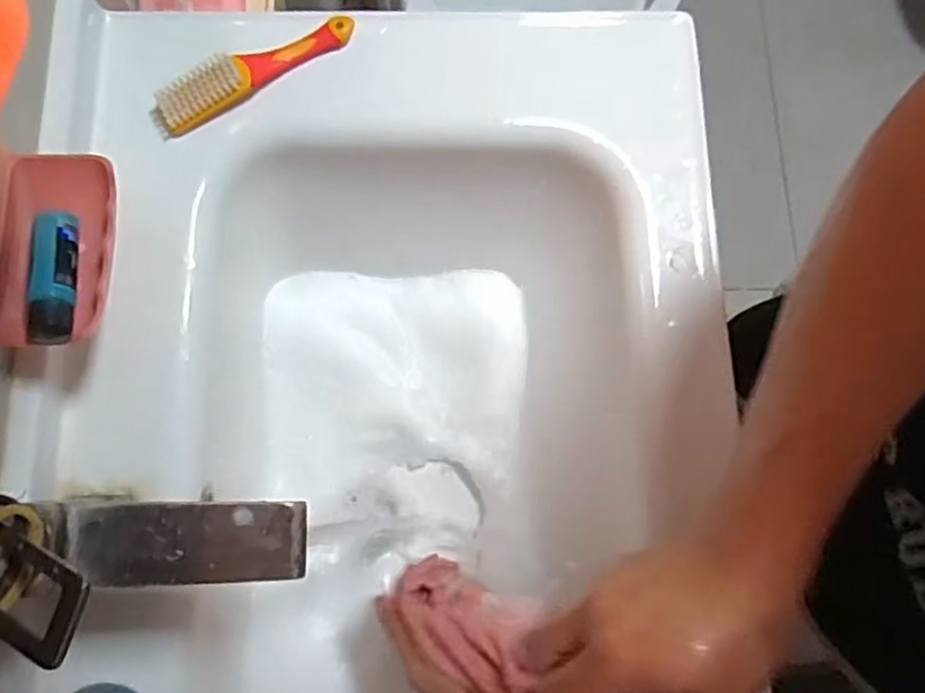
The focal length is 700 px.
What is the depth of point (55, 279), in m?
0.426
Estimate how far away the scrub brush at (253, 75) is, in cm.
55.1
